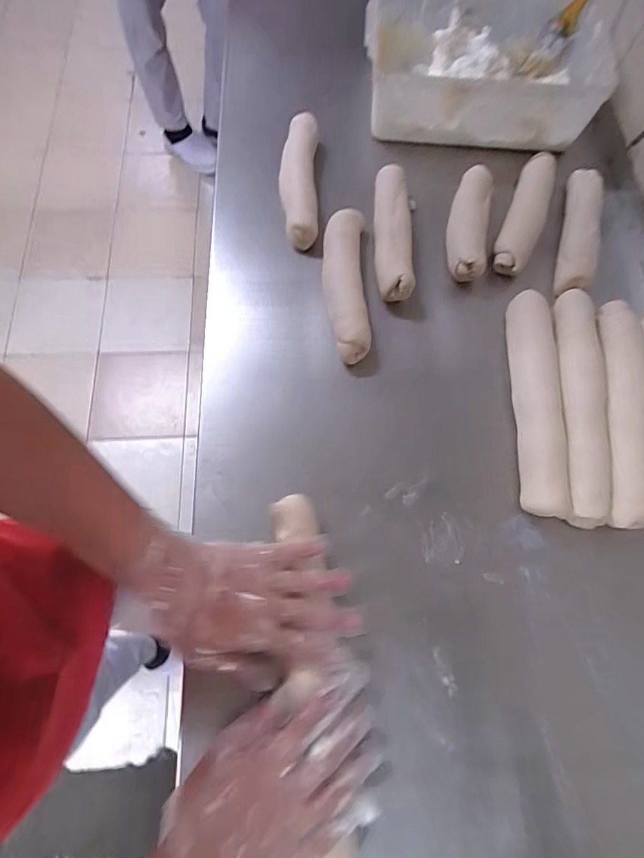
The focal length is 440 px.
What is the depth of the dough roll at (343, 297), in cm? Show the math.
Endpoints: (340, 210), (351, 365)
True span: about 20.0 cm
Apparent span = sqrt((351 - 340)^2 + (365 - 210)^2) = 155 px
Depth = focal length * true span / apparent span = 440 * 20.0 / 155 = 56.8 cm
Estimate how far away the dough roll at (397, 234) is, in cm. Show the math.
Endpoints: (387, 165), (395, 303)
True span: about 18.6 cm
Apparent span = sqrt((395 - 387)^2 + (303 - 165)^2) = 138 px
Depth = focal length * true span / apparent span = 440 * 18.6 / 138 = 59.3 cm
